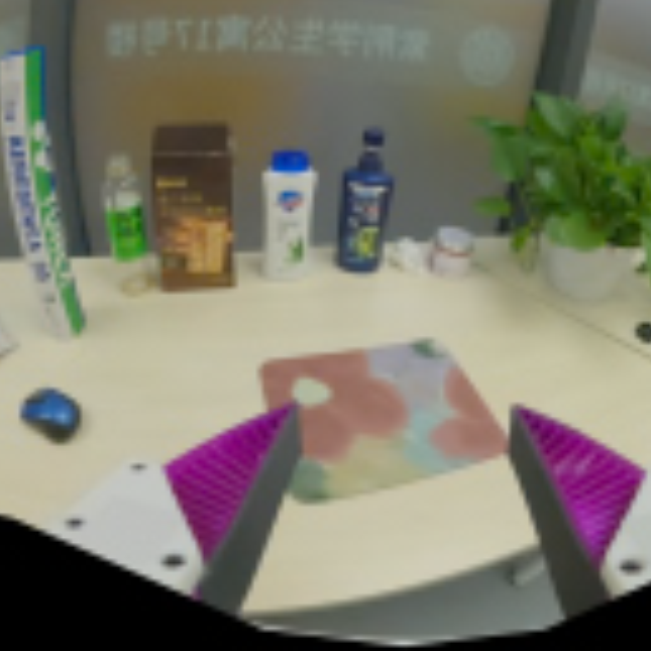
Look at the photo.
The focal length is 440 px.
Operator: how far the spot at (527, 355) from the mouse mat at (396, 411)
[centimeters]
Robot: 22.8 cm.
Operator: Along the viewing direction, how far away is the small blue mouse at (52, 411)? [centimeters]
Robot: 42.3 cm.
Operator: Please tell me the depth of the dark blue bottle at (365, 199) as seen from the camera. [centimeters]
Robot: 65.0 cm.
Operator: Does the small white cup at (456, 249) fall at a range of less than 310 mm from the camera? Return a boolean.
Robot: False
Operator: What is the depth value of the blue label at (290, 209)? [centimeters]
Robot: 63.2 cm.
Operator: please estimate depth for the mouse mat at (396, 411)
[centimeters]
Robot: 51.1 cm.
